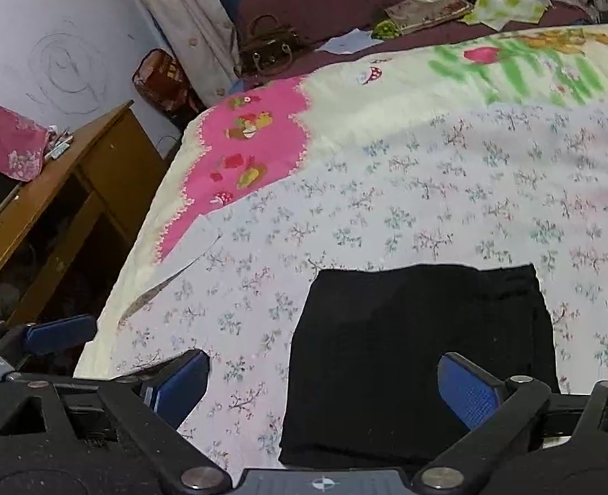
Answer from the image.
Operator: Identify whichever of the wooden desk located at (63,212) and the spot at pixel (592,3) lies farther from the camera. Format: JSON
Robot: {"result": "spot at pixel (592,3)"}
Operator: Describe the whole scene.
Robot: A folded black cloth lies on a pale sheet with a small floral print, with a cream and pink patterned cover showing beyond it. A brown wooden piece of furniture stands on the left, and bags and other items sit in the background. Dark gripper parts with blue pads reach in from the bottom of the view.
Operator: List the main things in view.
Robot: Black cloth, floral sheet, patterned cover, wooden furniture, bags, gripper
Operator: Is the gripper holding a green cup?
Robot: No, there is no green cup in the gripper.
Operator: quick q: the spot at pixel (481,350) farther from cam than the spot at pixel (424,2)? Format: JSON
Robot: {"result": false}
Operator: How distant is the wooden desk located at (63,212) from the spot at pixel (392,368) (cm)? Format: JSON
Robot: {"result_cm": 109.7}
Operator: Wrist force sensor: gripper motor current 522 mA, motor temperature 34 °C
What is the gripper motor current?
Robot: The gripper motor current is 522 mA.
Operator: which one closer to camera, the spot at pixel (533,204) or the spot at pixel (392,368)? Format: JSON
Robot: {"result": "spot at pixel (392,368)"}
